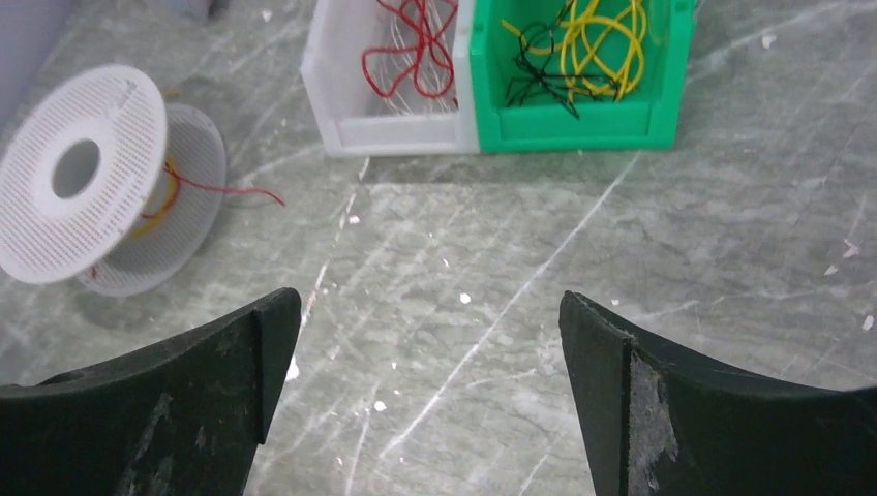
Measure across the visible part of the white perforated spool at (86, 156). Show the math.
Actual size ≈ 19.7 cm
Opposite edges: (21, 280), (134, 68)
Apparent size = sqrt((134 - 21)^2 + (280 - 68)^2) = 240 px
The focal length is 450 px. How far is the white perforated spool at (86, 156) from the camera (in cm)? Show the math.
Depth = focal length * actual size / apparent size = 450 * 19.7 / 240 = 36.9 cm
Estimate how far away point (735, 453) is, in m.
0.060
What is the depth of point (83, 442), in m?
0.060
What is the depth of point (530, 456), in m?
0.274
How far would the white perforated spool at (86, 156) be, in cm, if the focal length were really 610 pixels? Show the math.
Depth = focal length * actual size / apparent size = 610 * 19.7 / 240 = 50.1 cm
